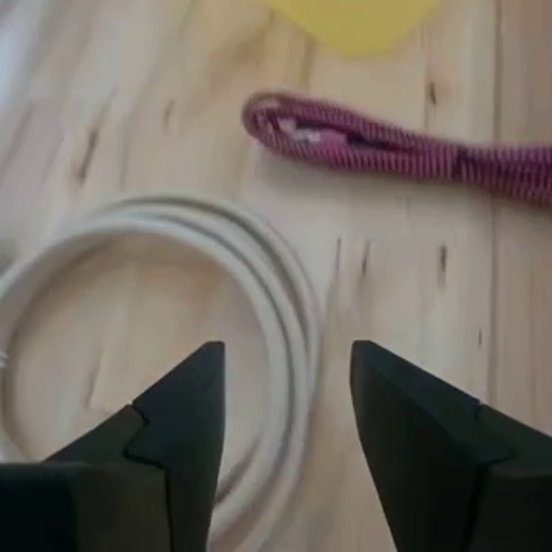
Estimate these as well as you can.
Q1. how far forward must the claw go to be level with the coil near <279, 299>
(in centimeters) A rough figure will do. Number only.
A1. 7

